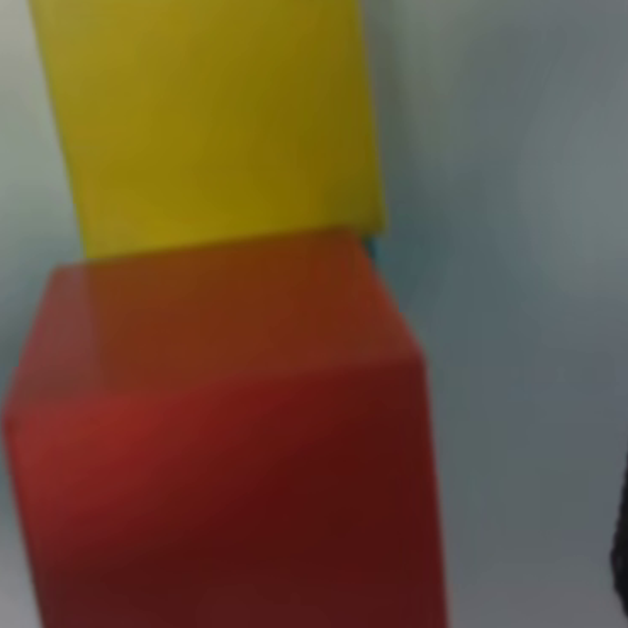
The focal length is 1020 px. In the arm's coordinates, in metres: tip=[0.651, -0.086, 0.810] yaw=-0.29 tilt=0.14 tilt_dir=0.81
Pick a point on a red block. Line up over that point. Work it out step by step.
Red block: at (224, 435)
Spot straight below the gripper: (218, 499)
Gap right in the image ≈ -0.001 m
Gap up in the image ≈ 0.016 m
Image right, in the arm's axes = (cos(yaw), sin(yaw)) = (cos(-0.29), sin(-0.29)) = (0.958, -0.286)
Image up, in the arm's axes = (-sin(yaw), cos(yaw)) = (0.286, 0.958)
Move = gap right × image right + gap up × image up = -0.001 × (0.958, -0.286) + 0.016 × (0.286, 0.958) = (0.004, 0.016) m
New position = tip + move = (0.651, -0.086) + (0.004, 0.016) = (0.655, -0.070) m
Length of the move = √(0.004² + 0.016²) = 0.016 m
Already lined up (within 0.02 m)? 0.016 < 0.02, so yes
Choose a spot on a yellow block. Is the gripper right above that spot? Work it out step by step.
Yellow block: at (207, 87)
Spot straight below the gripper: (218, 499)
Gap right in the image ≈ 0.001 m
Gap up in the image ≈ 0.045 m
Image right, in the arm's axes = (cos(yaw), sin(yaw)) = (cos(-0.29), sin(-0.29)) = (0.958, -0.286)
Image up, in the arm's axes = (-sin(yaw), cos(yaw)) = (0.286, 0.958)
Move = gap right × image right + gap up × image up = 0.001 × (0.958, -0.286) + 0.045 × (0.286, 0.958) = (0.014, 0.043) m
New position = tip + move = (0.651, -0.086) + (0.014, 0.043) = (0.665, -0.043) m
Length of the move = √(0.014² + 0.043²) = 0.045 m
Lined up (within 0.02 m)? 0.045 ≥ 0.02, so no
